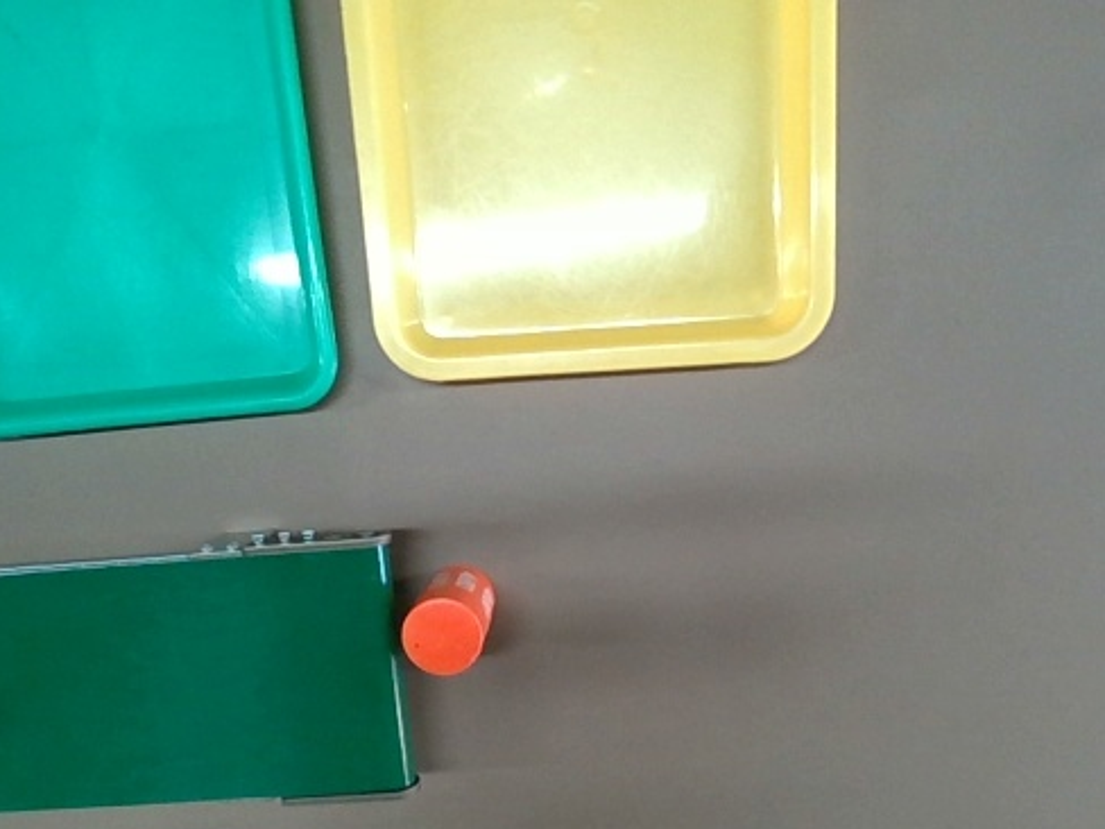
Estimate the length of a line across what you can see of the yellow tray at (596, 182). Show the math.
Real span ~ 26.7 cm
Edges: (363, 190), (834, 190)
Span in the image = 834 - 363 = 471 px
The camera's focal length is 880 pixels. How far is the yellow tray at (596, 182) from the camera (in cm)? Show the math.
Distance = focal length * real span / span in the image = 880 * 26.7 / 471 = 49.9 cm
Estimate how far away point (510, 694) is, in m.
0.58
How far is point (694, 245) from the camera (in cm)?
52.1
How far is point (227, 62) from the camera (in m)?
0.50
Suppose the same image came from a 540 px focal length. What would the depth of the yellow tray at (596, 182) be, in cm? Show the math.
Distance = focal length * real span / span in the image = 540 * 26.7 / 471 = 30.6 cm
